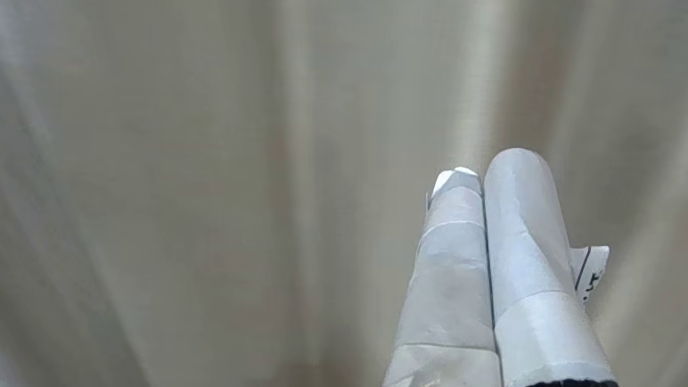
camera depth of pixel (479, 90) (inches): 10.7
pixel (457, 98) z distance from camera (inches): 10.8
pixel (215, 190) range from camera (inches): 13.1
distance camera to pixel (160, 137) (inches): 12.6
depth at pixel (197, 210) (inches): 13.3
pixel (554, 126) depth estimate (inches): 10.9
pixel (604, 159) distance to camera (inches): 11.4
